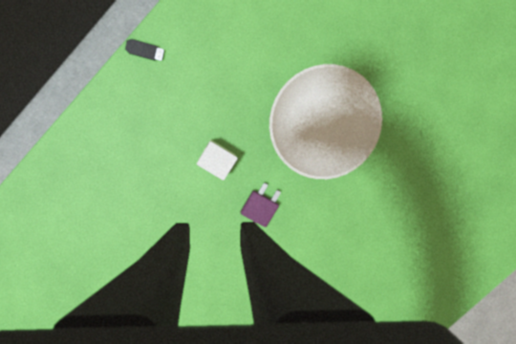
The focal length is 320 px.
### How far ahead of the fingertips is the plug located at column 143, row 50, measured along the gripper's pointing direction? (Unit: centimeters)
About 31.0 cm.

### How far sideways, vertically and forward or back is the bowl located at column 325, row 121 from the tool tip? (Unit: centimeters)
It needs 15.8 cm to the right, 4.7 cm up and 31.6 cm forward.

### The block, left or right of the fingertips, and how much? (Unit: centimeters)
0.4 cm to the right.

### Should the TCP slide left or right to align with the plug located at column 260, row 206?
Right, judging by the image.

